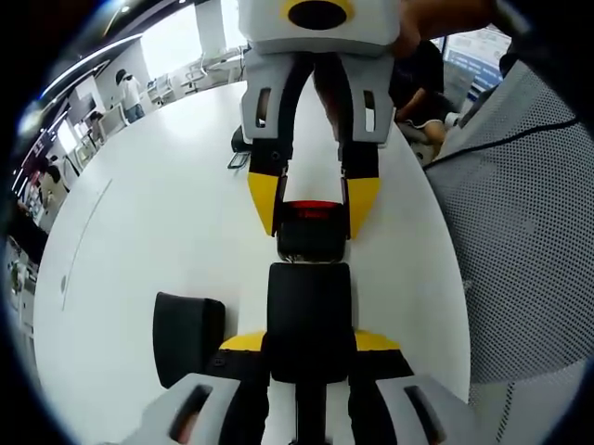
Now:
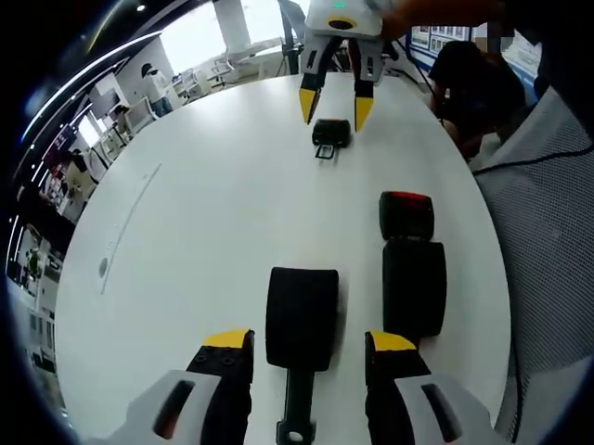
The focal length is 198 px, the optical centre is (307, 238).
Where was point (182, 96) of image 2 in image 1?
[156, 103]
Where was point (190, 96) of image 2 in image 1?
[164, 102]
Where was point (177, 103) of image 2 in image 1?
[150, 109]
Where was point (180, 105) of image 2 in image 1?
[151, 111]
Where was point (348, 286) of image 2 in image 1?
[236, 316]
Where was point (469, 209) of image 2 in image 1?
[412, 216]
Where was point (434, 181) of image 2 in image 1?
hidden
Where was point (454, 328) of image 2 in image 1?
hidden
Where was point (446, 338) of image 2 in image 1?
hidden
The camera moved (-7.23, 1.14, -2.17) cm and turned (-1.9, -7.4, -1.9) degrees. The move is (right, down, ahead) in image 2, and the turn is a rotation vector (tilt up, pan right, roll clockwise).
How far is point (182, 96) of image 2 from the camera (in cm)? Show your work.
Same point in image 1: (156, 103)
Lens distortion: too large to triangulate
Depth by eye ≈ 249.3 cm
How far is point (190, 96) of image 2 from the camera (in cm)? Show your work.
Same point in image 1: (164, 102)
Lens distortion: too large to triangulate
Depth by eye ≈ 265.3 cm
